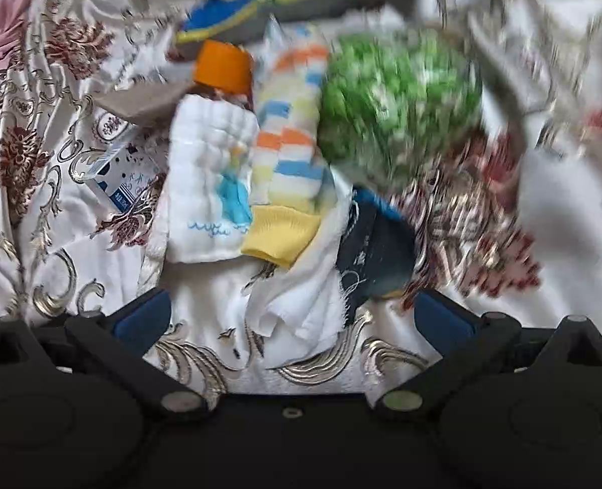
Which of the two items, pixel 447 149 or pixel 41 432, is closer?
pixel 41 432

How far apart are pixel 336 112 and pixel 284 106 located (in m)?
0.052

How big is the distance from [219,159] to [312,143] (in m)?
0.080

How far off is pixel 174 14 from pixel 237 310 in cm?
71.5

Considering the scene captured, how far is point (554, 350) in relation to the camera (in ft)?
0.231

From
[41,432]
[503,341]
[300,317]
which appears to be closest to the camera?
[41,432]

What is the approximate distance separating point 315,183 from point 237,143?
90mm

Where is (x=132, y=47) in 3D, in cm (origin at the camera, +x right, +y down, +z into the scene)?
(-35.9, -41.5, 66.2)

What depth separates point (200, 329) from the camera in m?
0.286

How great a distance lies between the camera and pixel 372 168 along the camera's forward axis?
0.977ft

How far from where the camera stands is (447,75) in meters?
0.262

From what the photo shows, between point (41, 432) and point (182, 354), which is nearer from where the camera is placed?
point (41, 432)

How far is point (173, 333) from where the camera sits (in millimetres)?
289

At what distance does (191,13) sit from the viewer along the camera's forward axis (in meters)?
0.689

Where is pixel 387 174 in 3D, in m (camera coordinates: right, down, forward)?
(0.070, -0.056, 0.295)

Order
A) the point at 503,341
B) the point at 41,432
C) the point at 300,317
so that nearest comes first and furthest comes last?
1. the point at 41,432
2. the point at 503,341
3. the point at 300,317

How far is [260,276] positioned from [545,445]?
0.264 meters

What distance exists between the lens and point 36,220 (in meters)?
0.457

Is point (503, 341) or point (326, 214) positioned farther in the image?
point (326, 214)

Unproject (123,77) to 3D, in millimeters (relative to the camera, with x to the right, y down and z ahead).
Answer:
(-370, -344, 665)

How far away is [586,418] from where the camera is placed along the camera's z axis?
4.7 centimetres

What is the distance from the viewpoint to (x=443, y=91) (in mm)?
261

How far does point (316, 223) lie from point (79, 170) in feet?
1.509
